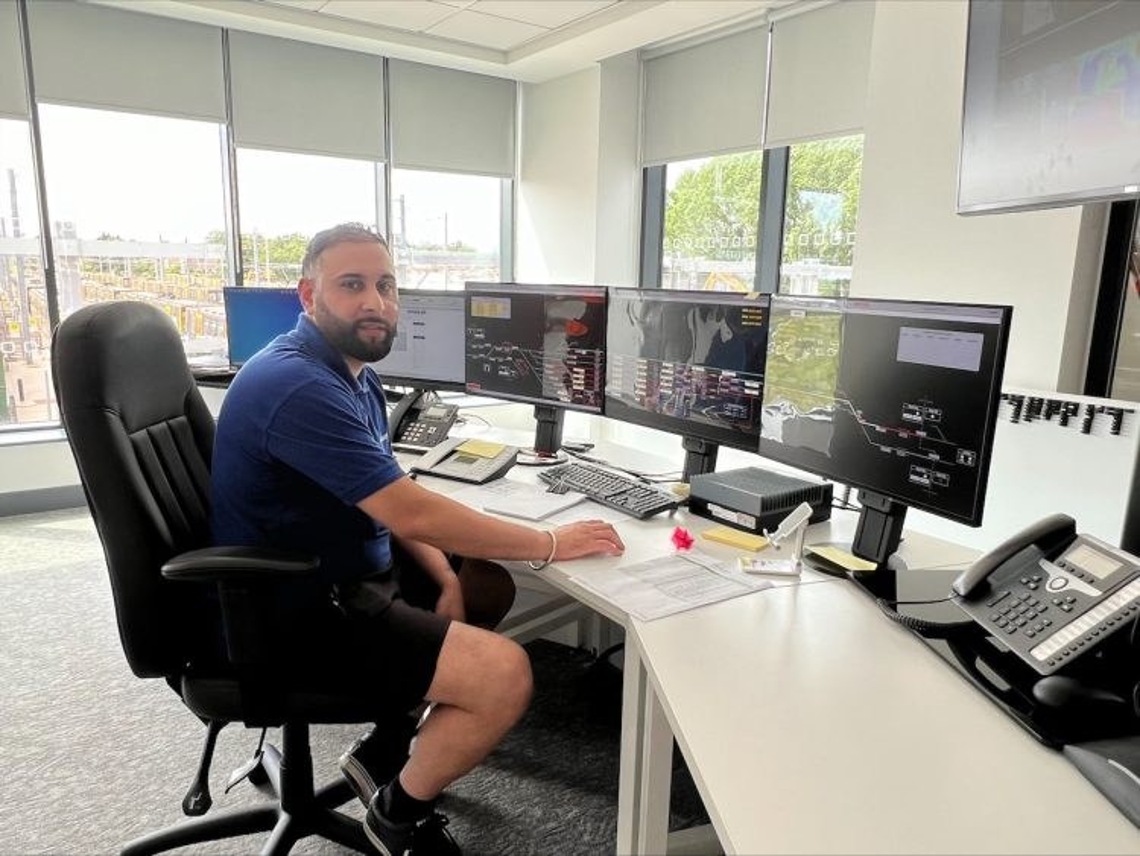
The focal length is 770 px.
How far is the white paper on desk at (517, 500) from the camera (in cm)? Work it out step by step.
Edge pixels: (451, 492), (578, 505)
True size across the view ≈ 32.7 cm
Apparent size = √((578 - 451)² + (505 - 492)²) = 128 px
Depth = focal length · true size / apparent size = 770 · 32.7 / 128 = 196.7 cm
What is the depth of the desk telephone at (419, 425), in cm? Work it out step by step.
Edge pixels: (388, 419), (458, 419)
True size across the view ≈ 23.5 cm
Apparent size = 458 - 388 = 70 px
Depth = focal length · true size / apparent size = 770 · 23.5 / 70 = 258.5 cm
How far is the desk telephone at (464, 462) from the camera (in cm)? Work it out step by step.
Edge pixels: (410, 470), (518, 449)
True size across the view ≈ 31.9 cm
Apparent size = √((518 - 410)² + (470 - 449)²) = 110 px
Depth = focal length · true size / apparent size = 770 · 31.9 / 110 = 223.3 cm
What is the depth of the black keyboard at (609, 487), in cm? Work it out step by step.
Edge pixels: (545, 469), (675, 510)
True size across the view ≈ 35.1 cm
Apparent size = √((675 - 545)² + (510 - 469)²) = 136 px
Depth = focal length · true size / apparent size = 770 · 35.1 / 136 = 198.7 cm
